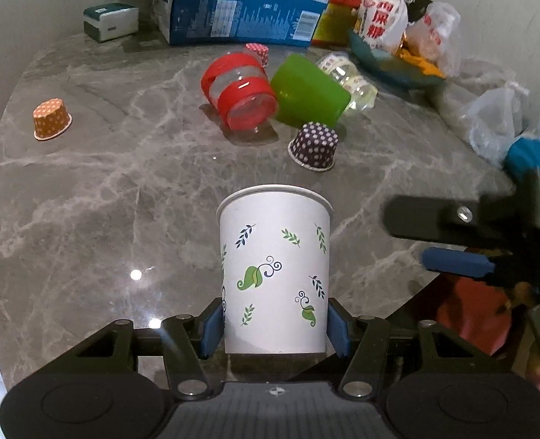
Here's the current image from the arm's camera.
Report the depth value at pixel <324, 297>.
Approximately 5.1 in.
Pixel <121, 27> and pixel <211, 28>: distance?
I'd say 7.3 in.
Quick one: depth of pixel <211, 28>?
Roughly 16.0 in from the viewpoint.
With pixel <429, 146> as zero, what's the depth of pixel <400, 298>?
About -7.1 in.
